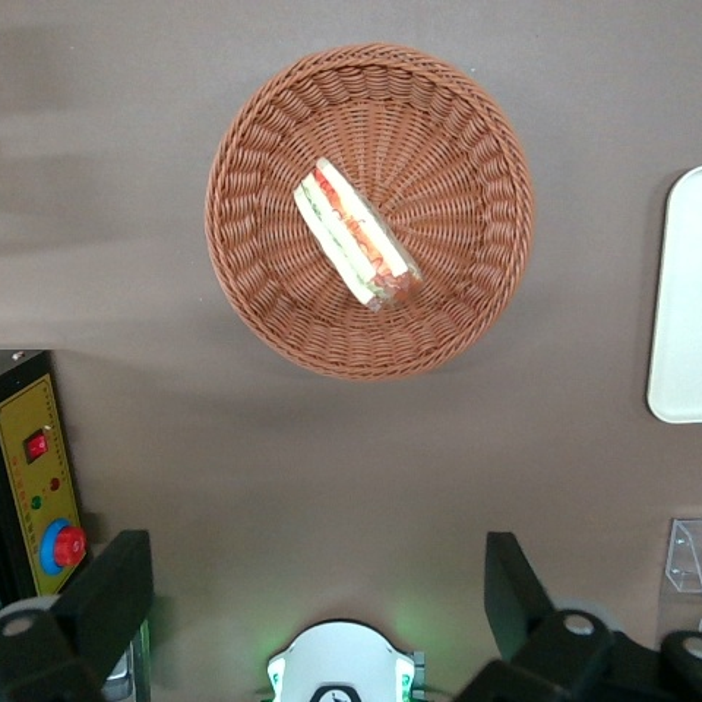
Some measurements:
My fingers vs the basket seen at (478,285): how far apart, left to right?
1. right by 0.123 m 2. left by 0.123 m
1.
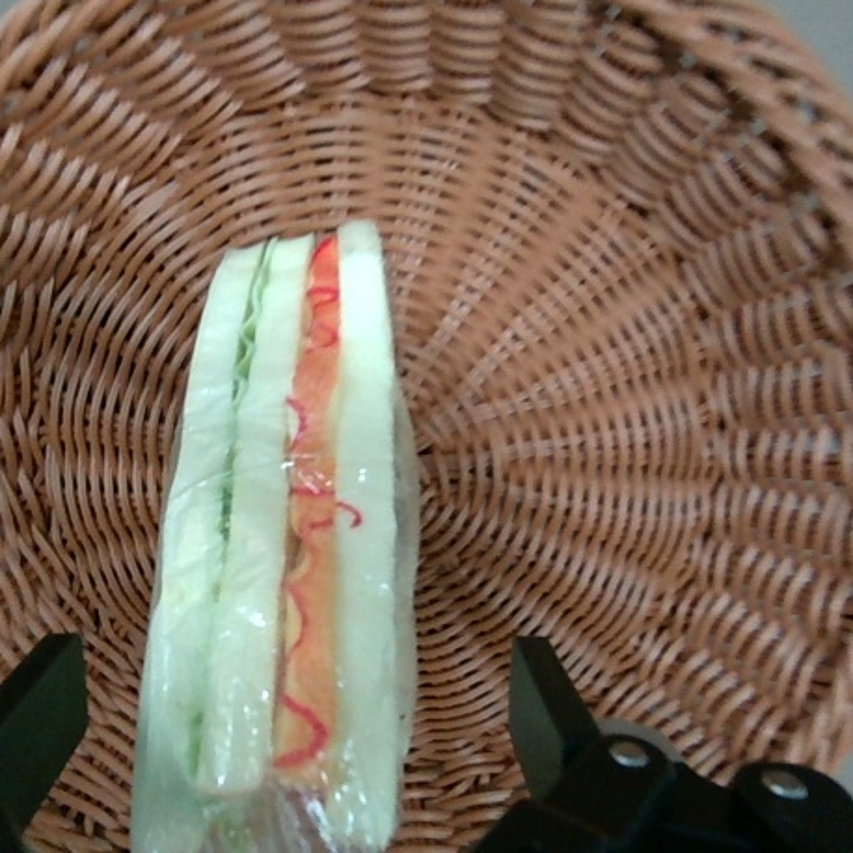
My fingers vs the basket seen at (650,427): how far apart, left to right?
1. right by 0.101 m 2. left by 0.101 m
1.
